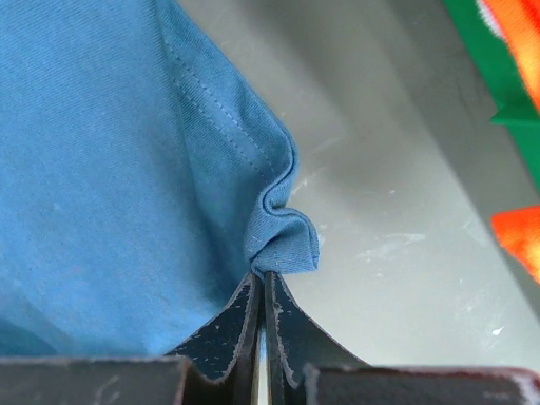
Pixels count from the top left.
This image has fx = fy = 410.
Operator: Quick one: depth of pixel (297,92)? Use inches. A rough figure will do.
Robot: 6 in
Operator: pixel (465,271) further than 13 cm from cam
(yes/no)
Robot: yes
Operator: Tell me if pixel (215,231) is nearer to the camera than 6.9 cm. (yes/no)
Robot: no
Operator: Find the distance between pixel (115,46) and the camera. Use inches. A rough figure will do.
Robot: 5 in
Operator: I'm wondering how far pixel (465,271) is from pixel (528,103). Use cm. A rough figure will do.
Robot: 8 cm
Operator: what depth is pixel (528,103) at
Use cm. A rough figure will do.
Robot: 13 cm
